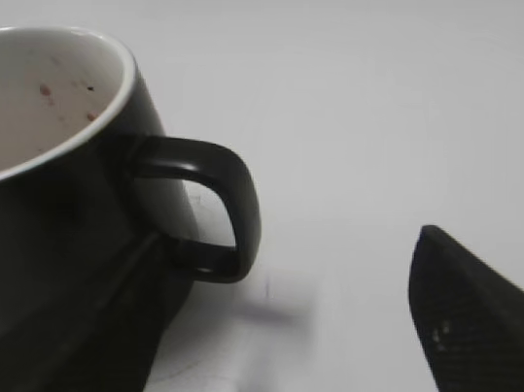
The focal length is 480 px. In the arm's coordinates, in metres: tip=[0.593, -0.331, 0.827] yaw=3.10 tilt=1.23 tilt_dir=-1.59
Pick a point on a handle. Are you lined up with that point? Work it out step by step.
Handle: pixel (206, 163)
Going straight down, the gripper lands at: (299, 366)
Error right in the picture ≈ -0.022 m
Error up in the picture ≈ 0.025 m
Picture right, in the arm's axes = (cos(yaw), sin(yaw)) = (cos(3.10), sin(3.10)) = (-0.999, 0.042)
Picture up, in the arm's axes = (-sin(yaw), cos(yaw)) = (-0.042, -0.999)
Move = error right * picture right + error up * picture up = -0.022 * (-0.999, 0.042) + 0.025 * (-0.042, -0.999) = (0.021, -0.026) m
New position = tip + move = (0.593, -0.331) + (0.021, -0.026) = (0.614, -0.357) m
Distance to move = sqrt(0.021^2 + (-0.026)^2) = 0.033 m
Lined up (within 0.02 m)? 0.033 >= 0.02, so no
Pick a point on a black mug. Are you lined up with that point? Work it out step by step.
Black mug: pixel (83, 170)
Going straight down, the gripper lands at: (299, 366)
Error right in the picture ≈ -0.050 m
Error up in the picture ≈ 0.016 m
Picture right, in the arm's axes = (cos(yaw), sin(yaw)) = (cos(3.10), sin(3.10)) = (-0.999, 0.042)
Picture up, in the arm's axes = (-sin(yaw), cos(yaw)) = (-0.042, -0.999)
Move = error right * picture right + error up * picture up = -0.050 * (-0.999, 0.042) + 0.016 * (-0.042, -0.999) = (0.049, -0.018) m
New position = tip + move = (0.593, -0.331) + (0.049, -0.018) = (0.642, -0.349) m
Distance to move = sqrt(0.049^2 + (-0.018)^2) = 0.052 m
Lined up (within 0.02 m)? 0.052 >= 0.02, so no
